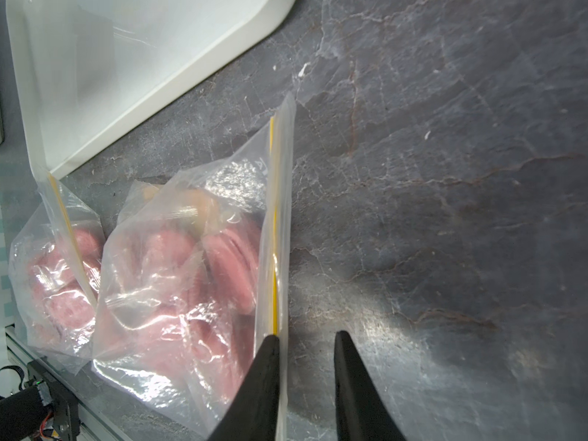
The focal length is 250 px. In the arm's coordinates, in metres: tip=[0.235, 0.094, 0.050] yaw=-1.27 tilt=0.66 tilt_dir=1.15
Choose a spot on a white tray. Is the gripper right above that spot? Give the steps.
White tray: pixel (107, 58)
Spot straight below the gripper: (345, 311)
Offset right in the image ≈ -0.234 m
Offset up in the image ≈ 0.178 m
Image right, in the arm's axes = (cos(yaw), sin(yaw)) = (cos(-1.27), sin(-1.27)) = (0.296, -0.955)
Image up, in the arm's axes = (-sin(yaw), cos(yaw)) = (0.955, 0.296)
Move = offset right · image right + offset up · image up = -0.234 · (0.296, -0.955) + 0.178 · (0.955, 0.296) = (0.101, 0.276) m
Target = tip + move = (0.235, 0.094) + (0.101, 0.276) = (0.336, 0.370) m
Length of the move = √(0.101² + 0.276²) = 0.294 m
Lined up (within 0.02 m)? 0.294 ≥ 0.02, so no
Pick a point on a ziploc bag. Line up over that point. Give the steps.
Ziploc bag: pixel (193, 296)
Spot straight below the gripper: (345, 311)
Offset right in the image ≈ -0.082 m
Offset up in the image ≈ 0.002 m
Image right, in the arm's axes = (cos(yaw), sin(yaw)) = (cos(-1.27), sin(-1.27)) = (0.296, -0.955)
Image up, in the arm's axes = (-sin(yaw), cos(yaw)) = (0.955, 0.296)
Move = offset right · image right + offset up · image up = -0.082 · (0.296, -0.955) + 0.002 · (0.955, 0.296) = (-0.022, 0.079) m
Target = tip + move = (0.235, 0.094) + (-0.022, 0.079) = (0.213, 0.173) m
Length of the move = √((-0.022)² + 0.079²) = 0.082 m
Lined up to begin with (within 0.02 m)? 0.082 ≥ 0.02, so no
